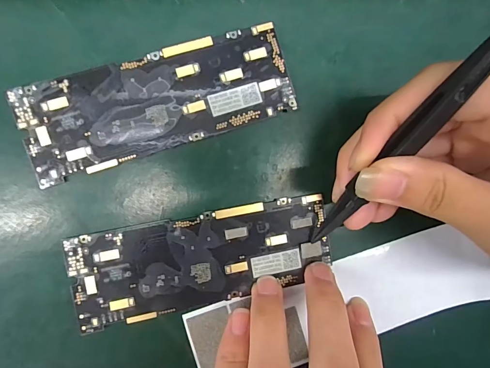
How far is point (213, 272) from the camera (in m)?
0.166
